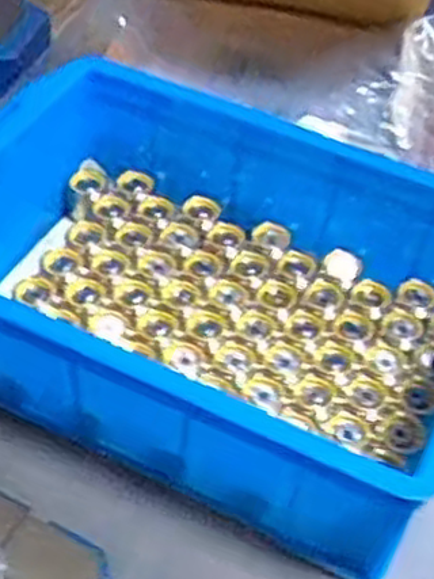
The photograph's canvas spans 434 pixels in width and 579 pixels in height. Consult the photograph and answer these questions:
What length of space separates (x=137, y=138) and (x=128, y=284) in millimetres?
121

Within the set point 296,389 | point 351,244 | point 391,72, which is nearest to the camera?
point 296,389

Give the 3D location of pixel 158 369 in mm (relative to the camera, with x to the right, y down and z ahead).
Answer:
(-31, 42, 470)

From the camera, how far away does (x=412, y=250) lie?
2.003 ft

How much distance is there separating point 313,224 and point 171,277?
108mm

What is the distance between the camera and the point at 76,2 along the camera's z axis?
3.193ft

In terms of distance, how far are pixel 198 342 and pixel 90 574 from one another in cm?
18.3

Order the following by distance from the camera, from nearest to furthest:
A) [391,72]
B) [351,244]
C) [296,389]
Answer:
[296,389]
[351,244]
[391,72]

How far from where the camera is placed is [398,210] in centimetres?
59.8

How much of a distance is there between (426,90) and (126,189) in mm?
252

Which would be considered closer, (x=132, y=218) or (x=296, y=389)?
(x=296, y=389)

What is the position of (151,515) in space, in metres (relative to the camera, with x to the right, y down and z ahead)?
(-0.039, 0.135, 0.521)

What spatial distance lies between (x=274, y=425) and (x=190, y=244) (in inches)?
8.33

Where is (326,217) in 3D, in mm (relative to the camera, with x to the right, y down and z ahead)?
(75, -48, 630)

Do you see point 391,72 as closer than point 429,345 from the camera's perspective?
No

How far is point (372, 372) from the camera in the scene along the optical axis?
1.861 ft

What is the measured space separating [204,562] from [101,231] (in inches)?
9.67

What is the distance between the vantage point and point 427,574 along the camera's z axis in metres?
0.533

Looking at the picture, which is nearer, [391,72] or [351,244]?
[351,244]

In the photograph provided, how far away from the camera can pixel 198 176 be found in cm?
66.7

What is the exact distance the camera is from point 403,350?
1.908ft

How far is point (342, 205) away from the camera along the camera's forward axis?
0.616 meters

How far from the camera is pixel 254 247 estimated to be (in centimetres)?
63.3
